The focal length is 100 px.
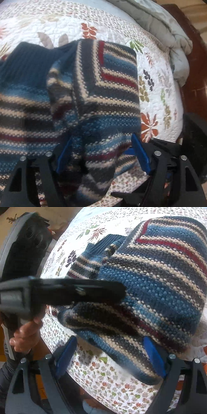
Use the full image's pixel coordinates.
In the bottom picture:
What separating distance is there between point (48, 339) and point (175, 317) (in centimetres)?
42.8

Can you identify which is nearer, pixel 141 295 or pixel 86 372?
pixel 141 295

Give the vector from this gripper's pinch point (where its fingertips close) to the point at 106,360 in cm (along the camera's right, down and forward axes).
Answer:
(-0.6, 6.8, 6.2)

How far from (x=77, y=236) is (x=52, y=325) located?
1.397 feet

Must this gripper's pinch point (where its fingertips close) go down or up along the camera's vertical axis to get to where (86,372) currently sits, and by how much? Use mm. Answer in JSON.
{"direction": "down", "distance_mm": 121}

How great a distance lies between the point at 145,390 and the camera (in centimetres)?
12.6

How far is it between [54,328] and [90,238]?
0.36 m

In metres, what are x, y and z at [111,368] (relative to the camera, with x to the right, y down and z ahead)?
(0.016, 0.121, 0.179)

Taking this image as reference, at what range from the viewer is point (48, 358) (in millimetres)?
70

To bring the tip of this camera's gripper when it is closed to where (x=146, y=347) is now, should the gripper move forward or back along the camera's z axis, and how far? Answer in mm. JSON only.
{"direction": "back", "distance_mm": 30}

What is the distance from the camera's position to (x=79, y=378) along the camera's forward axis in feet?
0.77

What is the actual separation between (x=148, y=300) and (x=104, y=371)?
0.577 ft

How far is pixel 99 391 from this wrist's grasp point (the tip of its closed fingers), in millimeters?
178

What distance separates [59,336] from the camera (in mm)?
296

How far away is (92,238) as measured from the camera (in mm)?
288

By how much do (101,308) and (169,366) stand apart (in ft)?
0.34

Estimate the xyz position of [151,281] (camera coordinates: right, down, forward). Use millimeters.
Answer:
(54, -33, 98)

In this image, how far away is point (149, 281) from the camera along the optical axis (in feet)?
0.33

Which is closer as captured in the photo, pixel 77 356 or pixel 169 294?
pixel 169 294

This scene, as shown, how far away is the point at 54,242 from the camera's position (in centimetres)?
146.2

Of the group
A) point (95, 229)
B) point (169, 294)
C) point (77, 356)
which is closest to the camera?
point (169, 294)

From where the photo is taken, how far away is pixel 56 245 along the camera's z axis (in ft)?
1.91

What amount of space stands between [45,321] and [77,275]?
29.2 cm

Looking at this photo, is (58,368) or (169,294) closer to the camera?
(58,368)

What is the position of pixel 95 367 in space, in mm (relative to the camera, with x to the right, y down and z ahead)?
(-20, 133, 202)

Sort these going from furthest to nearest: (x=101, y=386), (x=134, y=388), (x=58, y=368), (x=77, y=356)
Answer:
1. (x=77, y=356)
2. (x=101, y=386)
3. (x=134, y=388)
4. (x=58, y=368)

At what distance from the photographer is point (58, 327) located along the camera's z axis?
304 mm
